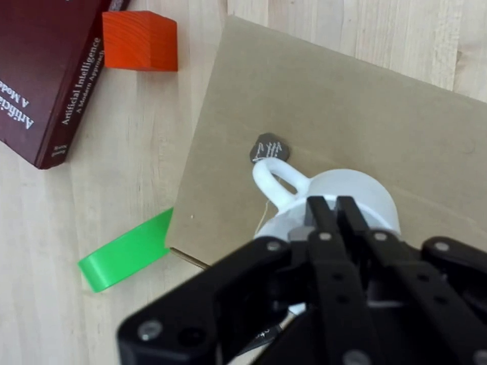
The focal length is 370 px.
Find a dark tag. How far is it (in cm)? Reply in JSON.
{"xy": [269, 148], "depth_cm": 29.0}
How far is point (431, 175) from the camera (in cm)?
26.4
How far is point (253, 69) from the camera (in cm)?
28.5
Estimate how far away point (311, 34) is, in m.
0.350
